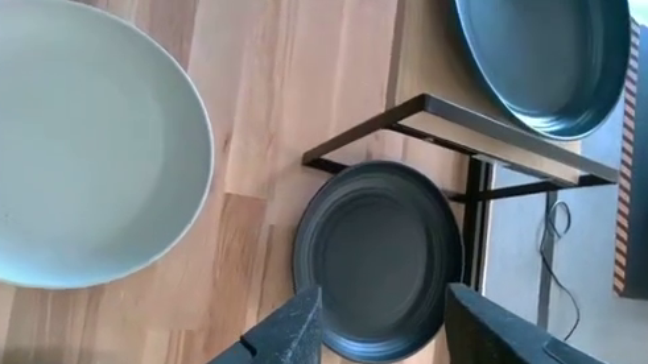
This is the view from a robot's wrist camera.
To center the off-white plate near (65,136) on the gripper's axis, what sideways and vertical motion is required? (Unit: cm) Just the number. Count left and up as positive.
=> 21.6, 1.1
The round dark plate near (379,243) — how far ahead of the fingertips along the approach axis? (Unit: cm) Just the number.
=> 30.9
Along the approach direction, how far must the gripper still advance to reach the off-white plate near (65,136)? (Unit: cm) Just the number.
=> 21.7
